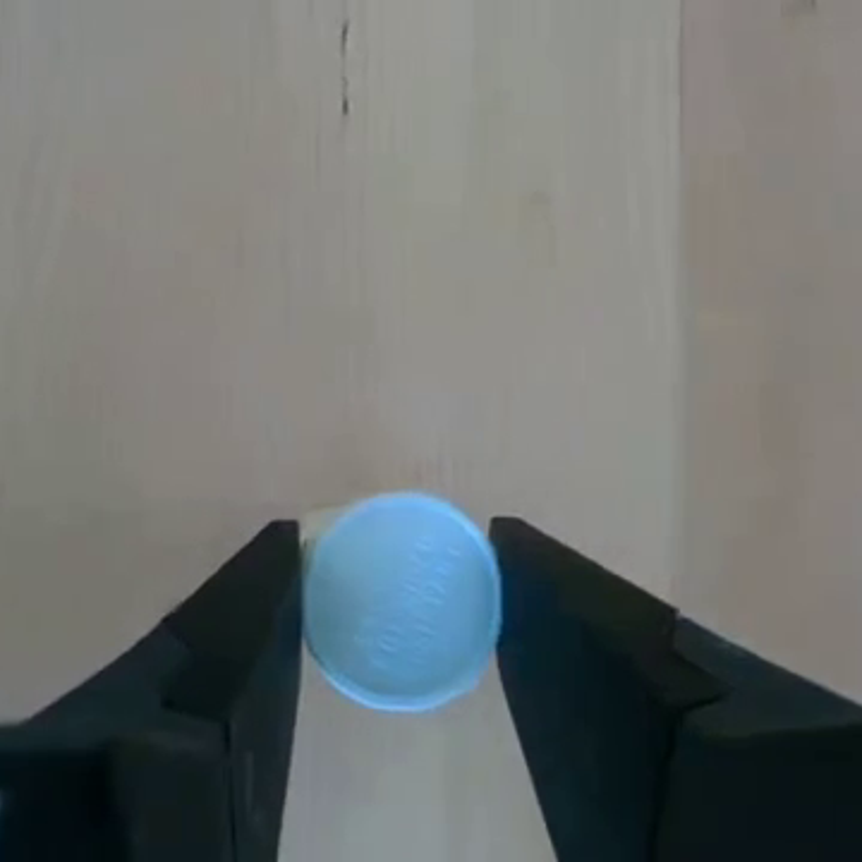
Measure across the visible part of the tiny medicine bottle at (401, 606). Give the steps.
True size ≈ 2.6 cm
Edges: (399, 491), (404, 712)
Size in pixels = √((404 − 399)² + (712 − 491)²) = 221 px
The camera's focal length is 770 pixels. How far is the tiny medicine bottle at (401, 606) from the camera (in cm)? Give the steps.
Depth = focal length × true size / size in pixels = 770 × 2.6 / 221 = 9.1 cm
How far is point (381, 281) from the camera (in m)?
0.16
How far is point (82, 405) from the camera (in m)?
0.16
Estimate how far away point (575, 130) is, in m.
0.17
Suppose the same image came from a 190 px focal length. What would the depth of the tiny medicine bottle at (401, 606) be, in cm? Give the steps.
Depth = focal length × true size / size in pixels = 190 × 2.6 / 221 = 2.2 cm
